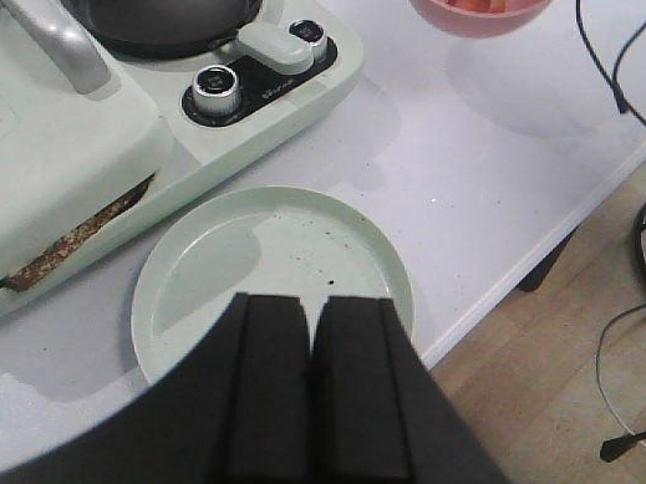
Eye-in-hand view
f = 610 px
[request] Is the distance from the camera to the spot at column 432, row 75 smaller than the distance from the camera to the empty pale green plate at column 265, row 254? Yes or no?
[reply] no
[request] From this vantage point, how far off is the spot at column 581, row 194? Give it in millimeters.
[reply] 492 millimeters
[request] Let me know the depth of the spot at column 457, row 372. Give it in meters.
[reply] 1.260 meters
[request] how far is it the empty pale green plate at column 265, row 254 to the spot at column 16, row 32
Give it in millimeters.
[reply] 218 millimeters
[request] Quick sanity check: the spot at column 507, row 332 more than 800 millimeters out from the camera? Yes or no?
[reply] yes
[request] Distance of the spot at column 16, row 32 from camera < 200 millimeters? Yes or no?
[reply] no
